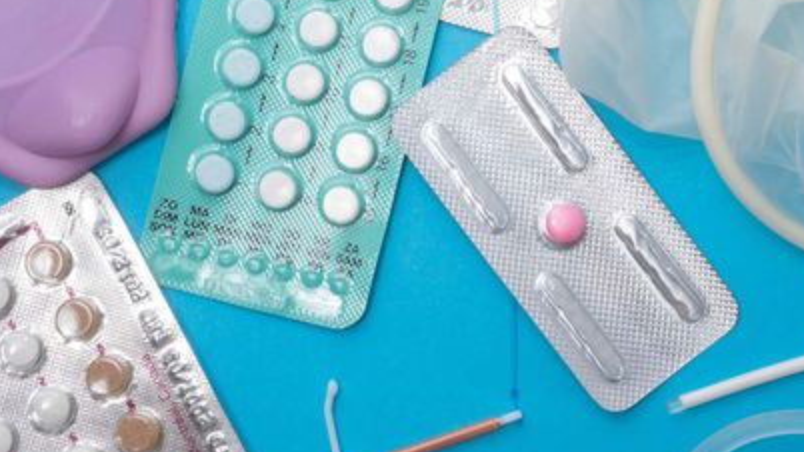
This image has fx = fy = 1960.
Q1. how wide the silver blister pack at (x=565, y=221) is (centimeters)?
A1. 2.6 centimeters.

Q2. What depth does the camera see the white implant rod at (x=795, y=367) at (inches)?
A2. 11.8 inches.

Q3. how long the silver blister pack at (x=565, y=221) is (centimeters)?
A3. 5.7 centimeters.

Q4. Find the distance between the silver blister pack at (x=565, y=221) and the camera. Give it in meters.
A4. 0.295 meters.

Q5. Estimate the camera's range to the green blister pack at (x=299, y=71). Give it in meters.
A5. 0.297 meters.

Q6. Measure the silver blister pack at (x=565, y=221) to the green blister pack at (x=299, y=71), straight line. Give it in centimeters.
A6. 4.6 centimeters.

